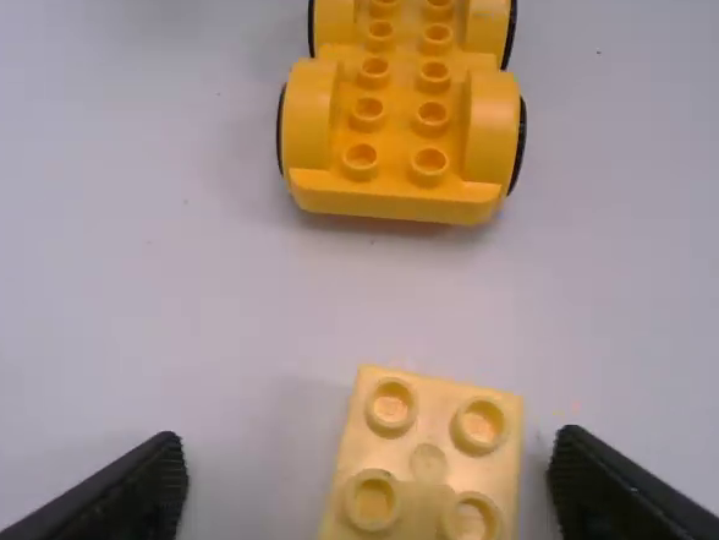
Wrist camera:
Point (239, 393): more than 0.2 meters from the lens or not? No
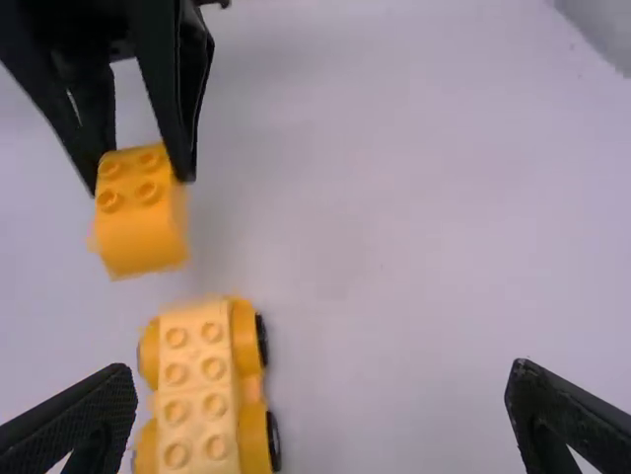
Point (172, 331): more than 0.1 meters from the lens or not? Yes
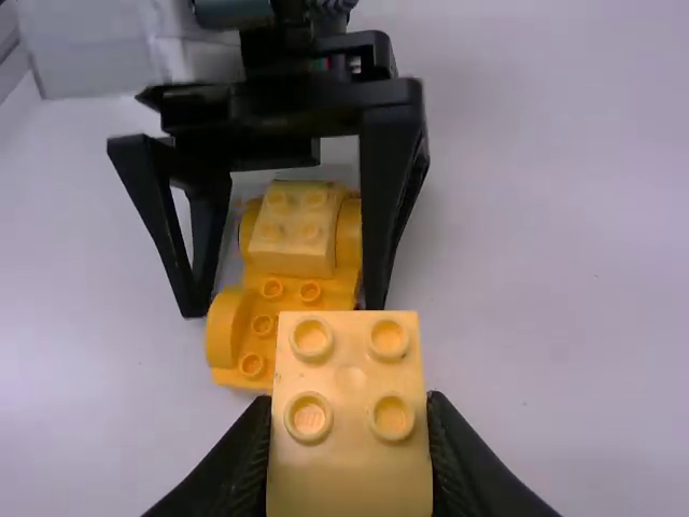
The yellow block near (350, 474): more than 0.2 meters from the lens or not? No
